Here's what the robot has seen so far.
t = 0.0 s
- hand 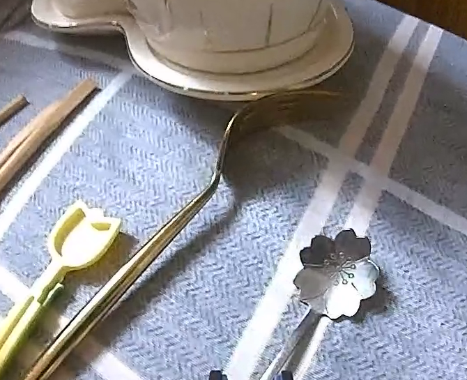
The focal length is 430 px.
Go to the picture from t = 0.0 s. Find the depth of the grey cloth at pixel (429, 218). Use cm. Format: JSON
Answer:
{"result_cm": 15.2}
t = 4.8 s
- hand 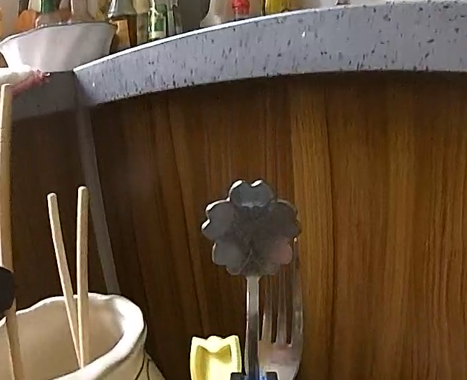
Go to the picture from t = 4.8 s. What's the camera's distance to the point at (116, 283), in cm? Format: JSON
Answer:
{"result_cm": 51.0}
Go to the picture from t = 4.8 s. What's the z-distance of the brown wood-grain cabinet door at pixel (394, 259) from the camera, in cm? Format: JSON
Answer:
{"result_cm": 29.2}
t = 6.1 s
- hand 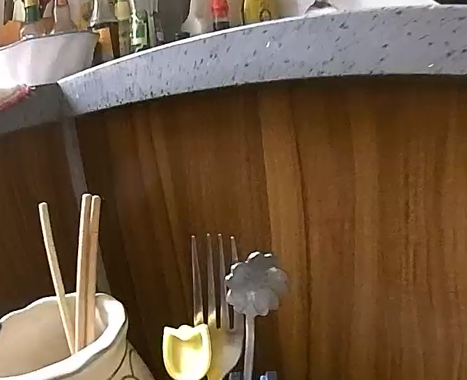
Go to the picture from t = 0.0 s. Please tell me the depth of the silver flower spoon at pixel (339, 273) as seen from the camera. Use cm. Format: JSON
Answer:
{"result_cm": 13.6}
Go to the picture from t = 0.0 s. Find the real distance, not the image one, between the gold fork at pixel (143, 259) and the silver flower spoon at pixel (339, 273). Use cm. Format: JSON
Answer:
{"result_cm": 6.6}
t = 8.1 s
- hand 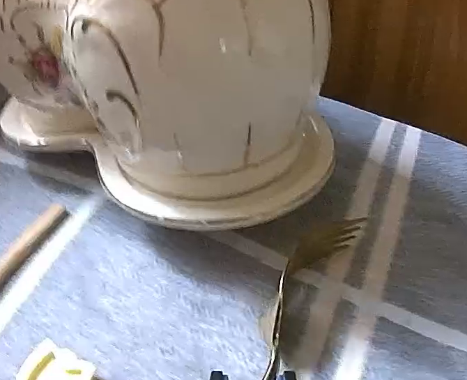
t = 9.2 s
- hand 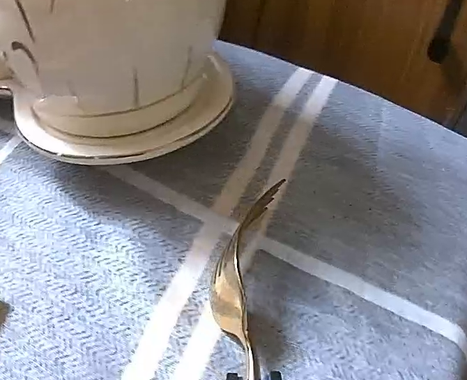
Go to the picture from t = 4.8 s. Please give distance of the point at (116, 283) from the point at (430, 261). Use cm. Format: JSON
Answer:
{"result_cm": 37.4}
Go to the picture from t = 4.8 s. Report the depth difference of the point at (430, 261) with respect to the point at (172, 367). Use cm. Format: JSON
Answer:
{"result_cm": -21.1}
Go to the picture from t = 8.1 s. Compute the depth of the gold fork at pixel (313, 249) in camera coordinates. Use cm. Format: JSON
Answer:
{"result_cm": 16.5}
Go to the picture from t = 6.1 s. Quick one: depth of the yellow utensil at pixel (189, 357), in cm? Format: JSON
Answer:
{"result_cm": 17.7}
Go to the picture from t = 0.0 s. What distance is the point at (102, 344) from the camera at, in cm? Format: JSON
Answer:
{"result_cm": 13.1}
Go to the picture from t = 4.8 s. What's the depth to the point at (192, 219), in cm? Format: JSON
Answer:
{"result_cm": 40.6}
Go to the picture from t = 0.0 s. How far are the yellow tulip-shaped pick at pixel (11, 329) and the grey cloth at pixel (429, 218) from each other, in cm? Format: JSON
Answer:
{"result_cm": 15.9}
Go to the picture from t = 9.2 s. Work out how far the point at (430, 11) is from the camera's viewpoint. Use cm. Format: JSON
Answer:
{"result_cm": 27.4}
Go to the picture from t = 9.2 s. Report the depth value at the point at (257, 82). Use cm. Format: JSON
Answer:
{"result_cm": 23.3}
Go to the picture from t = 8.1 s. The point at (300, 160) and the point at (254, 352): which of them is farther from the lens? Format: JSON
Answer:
{"result": "point at (300, 160)"}
